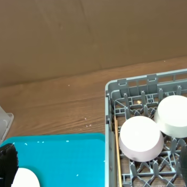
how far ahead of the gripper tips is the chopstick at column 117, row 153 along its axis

29.2 centimetres

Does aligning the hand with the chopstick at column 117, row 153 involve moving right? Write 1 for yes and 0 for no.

1

